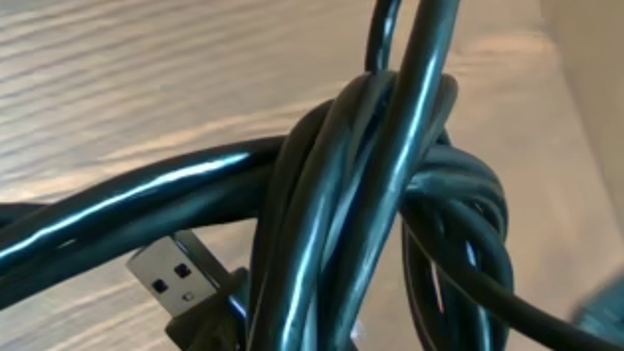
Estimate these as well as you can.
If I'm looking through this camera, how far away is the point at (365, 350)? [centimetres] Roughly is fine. 50 centimetres
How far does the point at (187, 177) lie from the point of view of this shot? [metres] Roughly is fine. 0.10 metres
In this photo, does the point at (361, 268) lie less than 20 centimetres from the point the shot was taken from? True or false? True
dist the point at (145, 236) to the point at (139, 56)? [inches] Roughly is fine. 13 inches
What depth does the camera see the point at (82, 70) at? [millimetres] 368 millimetres
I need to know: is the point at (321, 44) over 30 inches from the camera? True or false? False
